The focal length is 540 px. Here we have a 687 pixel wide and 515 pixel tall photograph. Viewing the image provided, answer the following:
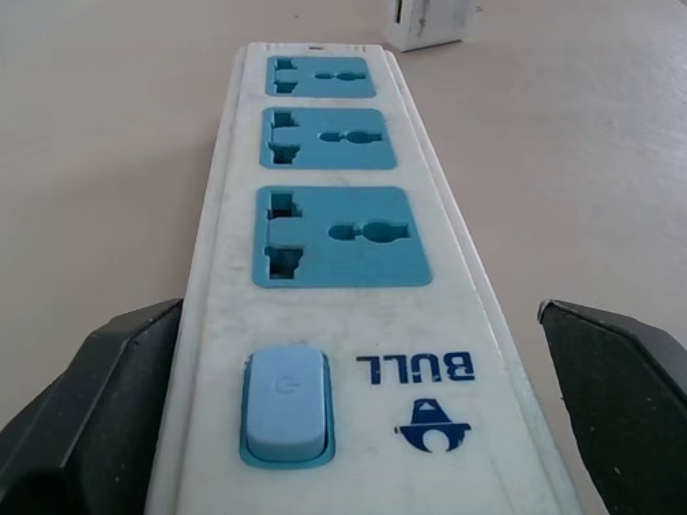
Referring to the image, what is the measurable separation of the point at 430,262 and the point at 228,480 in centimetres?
5.4

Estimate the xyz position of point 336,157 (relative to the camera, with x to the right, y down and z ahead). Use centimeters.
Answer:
(-0.2, -2.4, 12.9)

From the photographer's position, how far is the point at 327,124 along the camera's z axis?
5.58 inches

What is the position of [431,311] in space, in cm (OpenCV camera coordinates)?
(1.5, 0.9, 9.1)

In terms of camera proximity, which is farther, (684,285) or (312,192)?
(684,285)

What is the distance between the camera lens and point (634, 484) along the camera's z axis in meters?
0.075

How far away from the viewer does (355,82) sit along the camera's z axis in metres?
0.166

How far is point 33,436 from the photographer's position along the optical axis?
58mm

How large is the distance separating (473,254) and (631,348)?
0.035 meters

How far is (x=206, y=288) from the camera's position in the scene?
9.4cm

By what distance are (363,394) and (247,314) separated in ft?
0.079

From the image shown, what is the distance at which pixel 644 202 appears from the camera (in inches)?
7.31

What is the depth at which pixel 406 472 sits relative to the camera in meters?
0.068

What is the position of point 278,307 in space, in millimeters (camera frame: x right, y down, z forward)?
(-11, 8, 89)

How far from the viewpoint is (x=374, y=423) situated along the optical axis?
73 millimetres

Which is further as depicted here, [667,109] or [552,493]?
[667,109]

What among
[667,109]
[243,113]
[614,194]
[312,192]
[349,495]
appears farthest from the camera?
[667,109]

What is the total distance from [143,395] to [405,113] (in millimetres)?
106

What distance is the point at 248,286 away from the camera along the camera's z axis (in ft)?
0.306

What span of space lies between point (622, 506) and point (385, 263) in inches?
2.08

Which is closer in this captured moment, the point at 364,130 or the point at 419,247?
the point at 419,247

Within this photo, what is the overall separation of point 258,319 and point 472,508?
42mm

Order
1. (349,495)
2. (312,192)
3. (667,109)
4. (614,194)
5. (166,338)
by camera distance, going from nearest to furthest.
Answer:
(349,495) < (166,338) < (312,192) < (614,194) < (667,109)
